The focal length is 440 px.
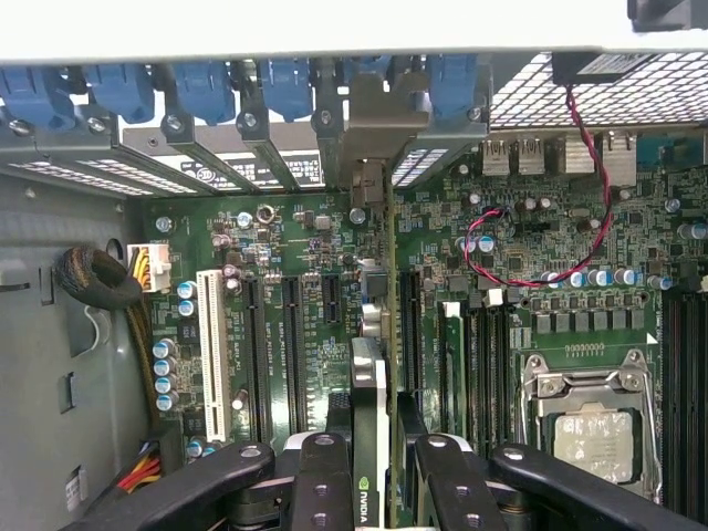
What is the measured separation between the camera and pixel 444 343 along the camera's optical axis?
0.229 m

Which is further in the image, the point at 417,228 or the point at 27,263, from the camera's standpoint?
the point at 417,228

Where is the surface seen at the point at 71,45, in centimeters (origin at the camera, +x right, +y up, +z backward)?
(-4.9, 3.9, -7.5)

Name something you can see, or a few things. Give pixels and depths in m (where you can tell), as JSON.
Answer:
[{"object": "motherboard", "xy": [298, 254], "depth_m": 0.228}, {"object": "gpu", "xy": [370, 365]}]

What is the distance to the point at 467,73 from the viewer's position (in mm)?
104

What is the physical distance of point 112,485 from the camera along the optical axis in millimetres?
185

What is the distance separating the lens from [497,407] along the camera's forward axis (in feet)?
0.768

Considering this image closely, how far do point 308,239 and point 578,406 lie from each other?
0.555 feet

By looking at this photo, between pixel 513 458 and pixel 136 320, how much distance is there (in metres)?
0.191

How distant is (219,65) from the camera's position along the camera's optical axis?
103 mm

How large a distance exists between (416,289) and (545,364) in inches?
3.24

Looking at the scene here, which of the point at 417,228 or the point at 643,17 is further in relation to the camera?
the point at 417,228

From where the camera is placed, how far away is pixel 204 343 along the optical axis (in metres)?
0.218

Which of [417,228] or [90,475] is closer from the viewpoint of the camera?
[90,475]

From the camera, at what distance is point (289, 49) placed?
7.6 centimetres

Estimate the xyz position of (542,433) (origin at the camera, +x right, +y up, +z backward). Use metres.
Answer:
(0.102, -0.087, -0.232)

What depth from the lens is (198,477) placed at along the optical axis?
9.0 centimetres
